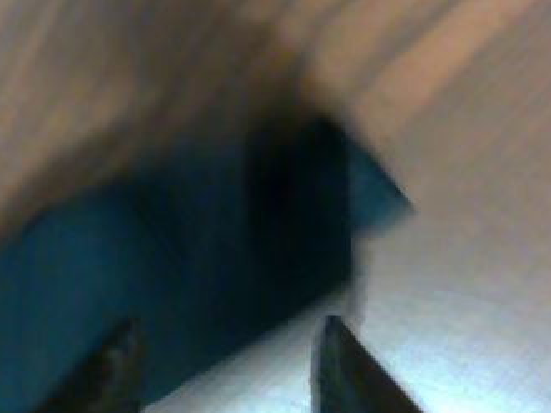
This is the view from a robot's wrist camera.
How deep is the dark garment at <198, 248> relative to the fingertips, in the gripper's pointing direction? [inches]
3.4
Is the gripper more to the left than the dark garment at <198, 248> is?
No
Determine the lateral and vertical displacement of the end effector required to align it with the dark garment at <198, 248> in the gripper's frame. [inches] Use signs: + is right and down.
[-0.4, 1.4]
